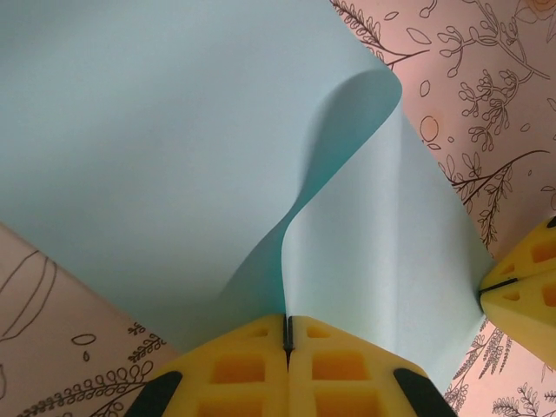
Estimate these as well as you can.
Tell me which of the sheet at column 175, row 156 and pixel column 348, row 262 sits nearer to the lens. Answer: sheet at column 175, row 156
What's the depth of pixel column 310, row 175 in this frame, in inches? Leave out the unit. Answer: 3.8
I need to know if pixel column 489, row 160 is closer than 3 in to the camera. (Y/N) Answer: N.
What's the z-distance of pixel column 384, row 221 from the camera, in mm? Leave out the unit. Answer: 109
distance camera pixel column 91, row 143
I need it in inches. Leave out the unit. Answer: 2.9
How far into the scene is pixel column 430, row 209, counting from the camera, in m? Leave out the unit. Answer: 0.120
